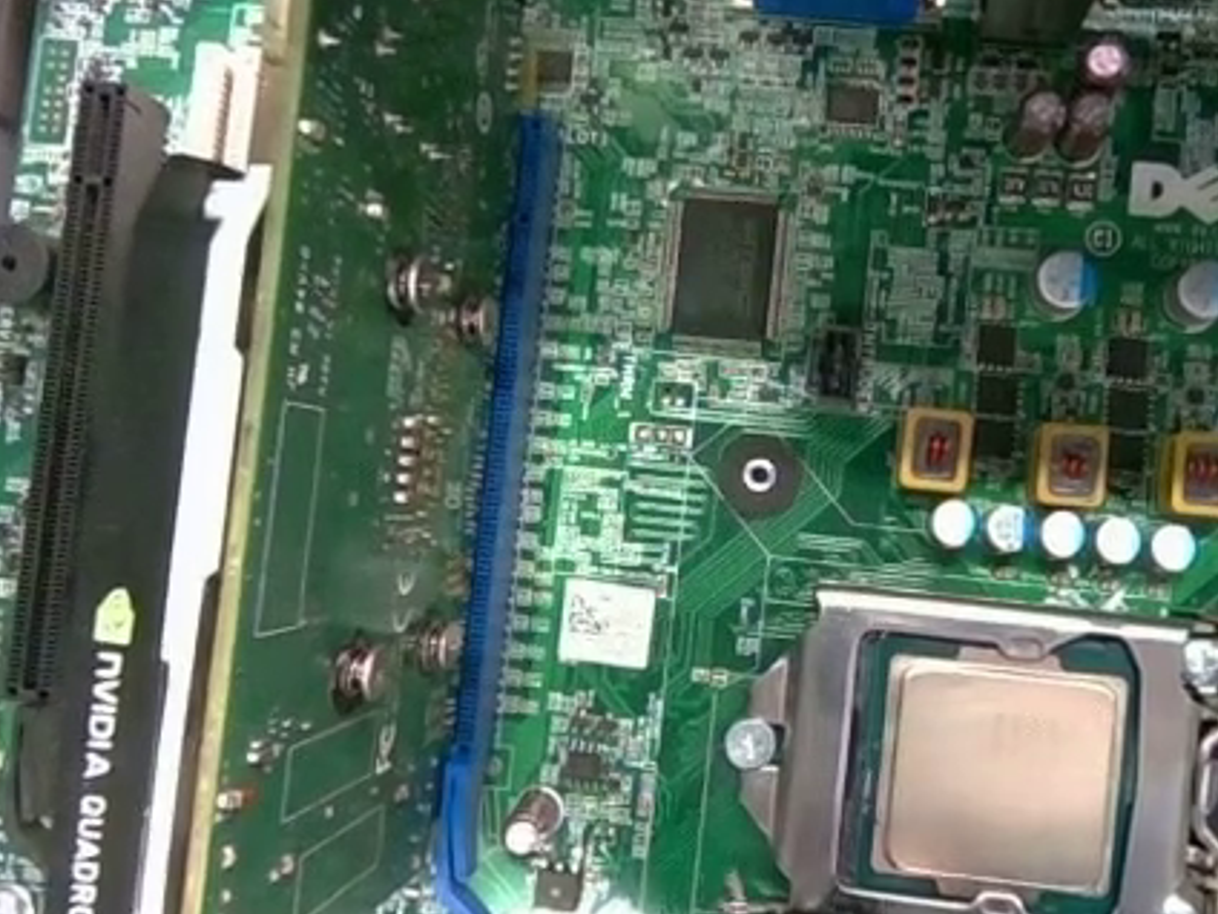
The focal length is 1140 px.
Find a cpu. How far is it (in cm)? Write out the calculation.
Pixel: (1001, 768)
Edges: (885, 762), (1119, 787)
Span in the image = √((1119 − 885)² + (787 − 762)²) = 235 px
True span ≈ 3.2 cm
Distance from the camera = focal length × true span / span in the image = 1140 × 3.2 / 235 = 15.5 cm
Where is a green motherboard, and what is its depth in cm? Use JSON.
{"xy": [774, 145], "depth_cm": 16.6}
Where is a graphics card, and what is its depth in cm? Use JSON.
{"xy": [145, 633], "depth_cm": 9.7}
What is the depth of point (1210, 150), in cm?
16.1
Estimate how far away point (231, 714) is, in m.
0.095
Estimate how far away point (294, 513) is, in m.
0.103
